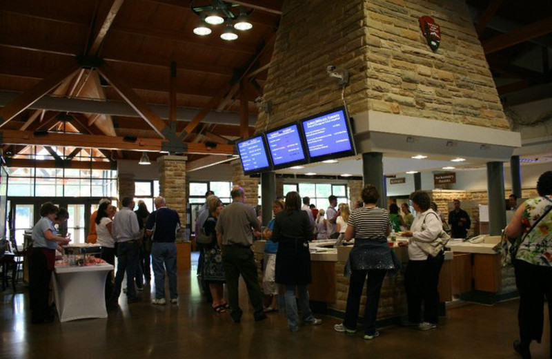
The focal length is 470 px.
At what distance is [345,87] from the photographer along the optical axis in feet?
19.9

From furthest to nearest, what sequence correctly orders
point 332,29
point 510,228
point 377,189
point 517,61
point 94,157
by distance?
point 94,157 → point 517,61 → point 332,29 → point 377,189 → point 510,228

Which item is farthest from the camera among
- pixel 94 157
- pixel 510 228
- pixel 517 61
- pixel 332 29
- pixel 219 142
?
pixel 94 157

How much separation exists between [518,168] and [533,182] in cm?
355

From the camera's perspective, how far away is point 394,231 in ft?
28.5

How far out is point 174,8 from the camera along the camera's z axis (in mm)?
11289

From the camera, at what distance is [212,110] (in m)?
16.2

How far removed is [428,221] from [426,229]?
0.34 feet

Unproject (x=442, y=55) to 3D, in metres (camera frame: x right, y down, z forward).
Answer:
(2.37, -1.76, 6.67)

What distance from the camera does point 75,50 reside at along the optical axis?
1177 centimetres

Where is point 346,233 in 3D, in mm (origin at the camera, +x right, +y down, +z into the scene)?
(738, 571, 4953)

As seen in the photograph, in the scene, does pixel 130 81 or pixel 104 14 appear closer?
pixel 104 14

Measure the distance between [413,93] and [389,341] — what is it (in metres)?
3.18

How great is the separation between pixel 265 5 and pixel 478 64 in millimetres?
3720

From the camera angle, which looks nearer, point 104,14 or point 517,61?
point 104,14

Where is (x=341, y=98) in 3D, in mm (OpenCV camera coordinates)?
(851, -1047, 6070)

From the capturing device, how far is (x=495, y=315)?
18.9ft

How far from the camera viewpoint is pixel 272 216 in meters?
7.84

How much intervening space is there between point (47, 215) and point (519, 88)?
1200 cm

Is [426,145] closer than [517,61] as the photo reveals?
Yes

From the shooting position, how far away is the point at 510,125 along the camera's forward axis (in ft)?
41.0

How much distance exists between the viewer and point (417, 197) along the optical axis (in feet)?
17.6

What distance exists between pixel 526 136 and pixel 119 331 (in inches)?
433
